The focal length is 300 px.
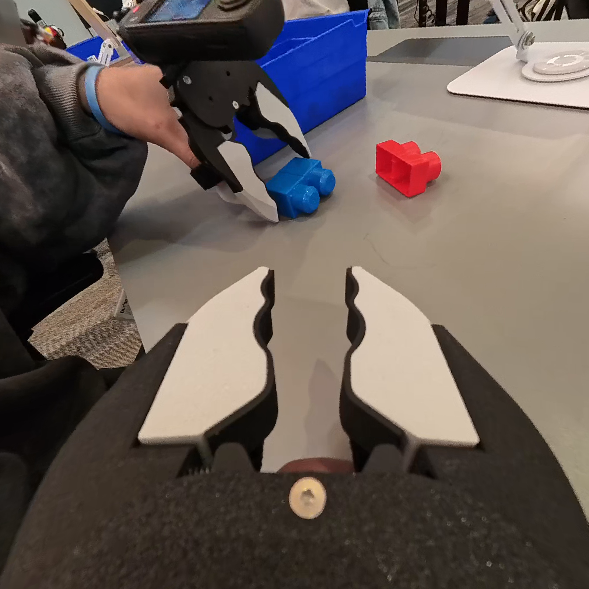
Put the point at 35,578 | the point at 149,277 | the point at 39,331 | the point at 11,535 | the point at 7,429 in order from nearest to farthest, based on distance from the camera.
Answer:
the point at 35,578, the point at 11,535, the point at 7,429, the point at 149,277, the point at 39,331

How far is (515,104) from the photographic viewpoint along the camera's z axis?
33.5 cm

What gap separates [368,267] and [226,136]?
18.1 cm

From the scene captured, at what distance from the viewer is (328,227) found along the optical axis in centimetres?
29.2

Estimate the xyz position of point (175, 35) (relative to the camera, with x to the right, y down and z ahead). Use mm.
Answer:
(-76, -168, 196)

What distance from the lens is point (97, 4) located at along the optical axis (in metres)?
2.79

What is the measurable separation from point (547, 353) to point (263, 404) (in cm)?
17.9

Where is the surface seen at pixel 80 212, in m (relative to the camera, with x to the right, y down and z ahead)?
(-0.228, -0.088, 0.332)

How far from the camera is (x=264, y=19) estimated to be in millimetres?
178

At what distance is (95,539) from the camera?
4.7 cm

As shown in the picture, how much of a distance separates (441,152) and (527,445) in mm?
339

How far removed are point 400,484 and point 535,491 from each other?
0.03 meters

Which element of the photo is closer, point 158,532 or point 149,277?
point 158,532

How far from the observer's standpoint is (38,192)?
0.971ft

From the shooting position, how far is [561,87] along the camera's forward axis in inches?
12.63

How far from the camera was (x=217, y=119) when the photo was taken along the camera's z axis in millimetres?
252

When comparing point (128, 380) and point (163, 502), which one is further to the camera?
point (128, 380)

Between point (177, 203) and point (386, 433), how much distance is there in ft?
1.41

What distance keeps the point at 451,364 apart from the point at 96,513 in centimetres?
8.2

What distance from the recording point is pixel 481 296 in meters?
0.20

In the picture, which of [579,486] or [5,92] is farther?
[5,92]

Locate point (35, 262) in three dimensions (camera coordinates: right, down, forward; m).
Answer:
(-0.279, -0.035, 0.340)

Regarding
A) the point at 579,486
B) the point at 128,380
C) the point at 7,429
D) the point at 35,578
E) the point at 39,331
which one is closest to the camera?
the point at 35,578
